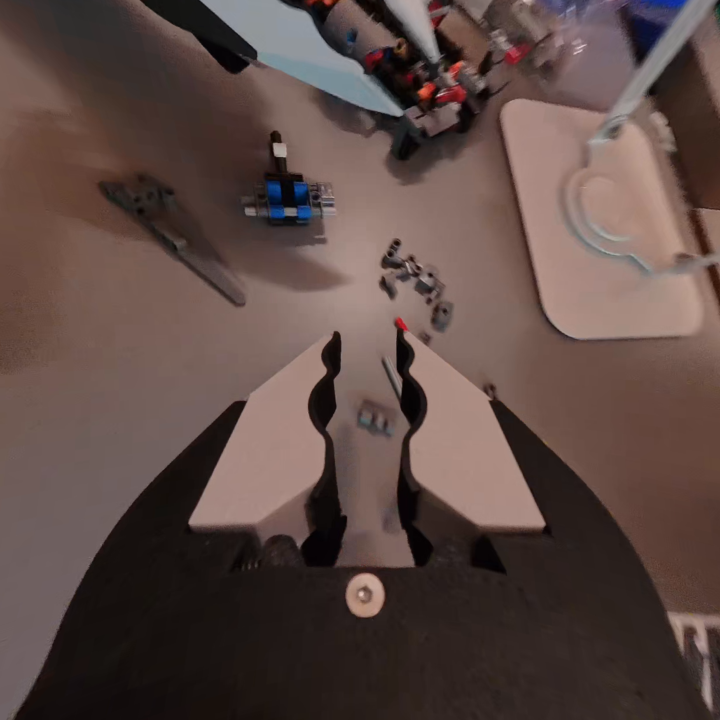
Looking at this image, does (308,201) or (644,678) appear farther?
(308,201)

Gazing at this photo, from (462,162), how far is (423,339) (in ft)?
0.539

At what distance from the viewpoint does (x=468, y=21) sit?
1.043 ft

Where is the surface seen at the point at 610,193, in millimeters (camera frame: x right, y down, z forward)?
(221, -146, 287)

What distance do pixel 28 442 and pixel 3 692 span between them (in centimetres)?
10.4

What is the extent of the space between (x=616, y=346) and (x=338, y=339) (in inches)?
9.88

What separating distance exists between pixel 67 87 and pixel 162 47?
6.8 centimetres

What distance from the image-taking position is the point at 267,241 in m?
0.220

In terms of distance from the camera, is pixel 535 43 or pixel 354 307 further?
pixel 535 43

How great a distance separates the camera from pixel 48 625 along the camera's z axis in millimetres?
152

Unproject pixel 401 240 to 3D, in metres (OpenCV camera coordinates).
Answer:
(0.031, -0.087, 0.243)

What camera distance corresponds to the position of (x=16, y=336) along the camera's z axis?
0.177m

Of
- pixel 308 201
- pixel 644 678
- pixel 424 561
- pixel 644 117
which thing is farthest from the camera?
pixel 644 117

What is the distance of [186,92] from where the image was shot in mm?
233

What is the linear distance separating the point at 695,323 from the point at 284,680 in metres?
0.394

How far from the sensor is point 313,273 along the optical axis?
0.222 meters

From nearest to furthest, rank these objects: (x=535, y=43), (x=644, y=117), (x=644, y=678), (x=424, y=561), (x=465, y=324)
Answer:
(x=644, y=678) < (x=424, y=561) < (x=465, y=324) < (x=535, y=43) < (x=644, y=117)

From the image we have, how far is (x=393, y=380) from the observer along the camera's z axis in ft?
0.694

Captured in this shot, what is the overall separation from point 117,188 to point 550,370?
0.306 metres

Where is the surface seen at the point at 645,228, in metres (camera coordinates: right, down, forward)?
(0.258, -0.118, 0.294)

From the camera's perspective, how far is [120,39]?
232 mm

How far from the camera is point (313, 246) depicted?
22.6 centimetres

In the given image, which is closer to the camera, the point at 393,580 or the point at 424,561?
the point at 393,580
